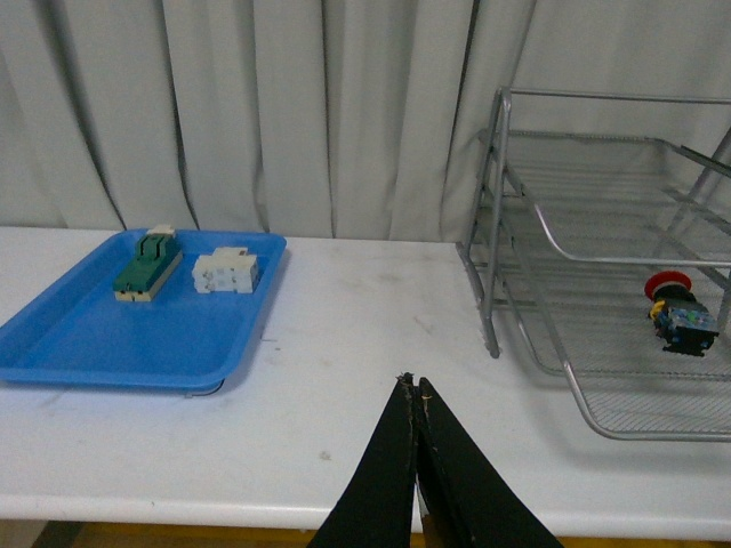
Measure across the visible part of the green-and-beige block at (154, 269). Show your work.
Real size ≈ 5.7 cm
Endpoints: (133, 256), (167, 278)
Size in pixels = √((167 - 133)² + (278 - 256)²) = 40 px
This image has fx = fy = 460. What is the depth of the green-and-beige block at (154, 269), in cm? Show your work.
Depth = focal length · real size / size in pixels = 460 · 5.7 / 40 = 65.5 cm
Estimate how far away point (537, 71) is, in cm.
59.3
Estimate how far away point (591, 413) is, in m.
0.309
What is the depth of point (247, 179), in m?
0.678
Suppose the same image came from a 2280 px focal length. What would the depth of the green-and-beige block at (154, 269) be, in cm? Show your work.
Depth = focal length · real size / size in pixels = 2280 · 5.7 / 40 = 324.9 cm
